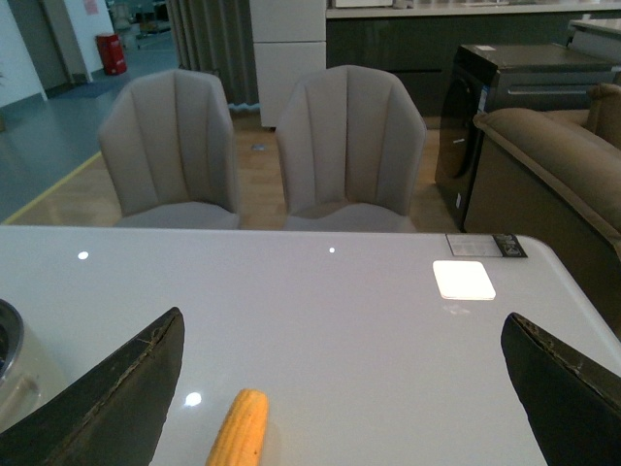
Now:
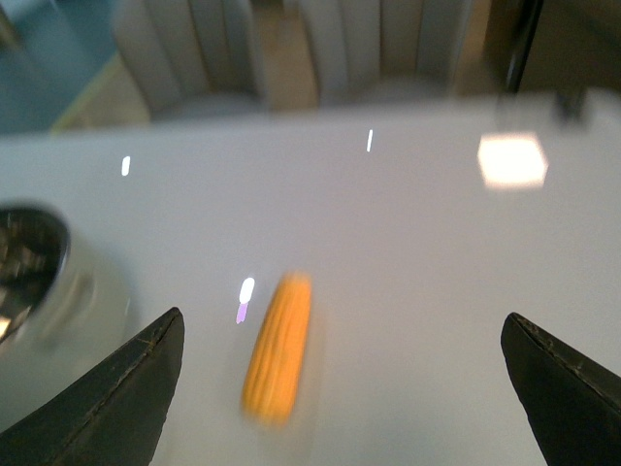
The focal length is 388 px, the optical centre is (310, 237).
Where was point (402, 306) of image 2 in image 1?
[360, 423]
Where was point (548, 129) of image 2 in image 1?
[492, 258]
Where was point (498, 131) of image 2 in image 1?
[449, 254]
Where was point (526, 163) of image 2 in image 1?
[476, 284]
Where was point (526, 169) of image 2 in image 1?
[474, 292]
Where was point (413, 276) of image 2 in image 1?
[372, 391]
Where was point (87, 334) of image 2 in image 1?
hidden
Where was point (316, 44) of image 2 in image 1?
[289, 166]
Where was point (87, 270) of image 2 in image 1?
[33, 367]
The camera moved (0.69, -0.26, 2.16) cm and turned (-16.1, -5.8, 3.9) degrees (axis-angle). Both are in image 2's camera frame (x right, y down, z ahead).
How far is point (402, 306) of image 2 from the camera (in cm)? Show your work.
Same point in image 1: (360, 423)
Lens distortion: small
With the camera's turn undone = (360, 423) rotated by (16.1, 5.8, -3.9) degrees = (403, 299)
Shift in y = 299 - 306 = -7 px, too small to triangulate
Estimated depth ~ 44.3 cm
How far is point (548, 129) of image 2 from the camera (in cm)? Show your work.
Same point in image 1: (492, 258)
Lens distortion: small
With the camera's turn undone = (492, 258) rotated by (16.1, 5.8, -3.9) degrees = (546, 130)
Shift in x = 546 - 548 = -2 px, too small to triangulate
Estimated depth ~ 62.3 cm
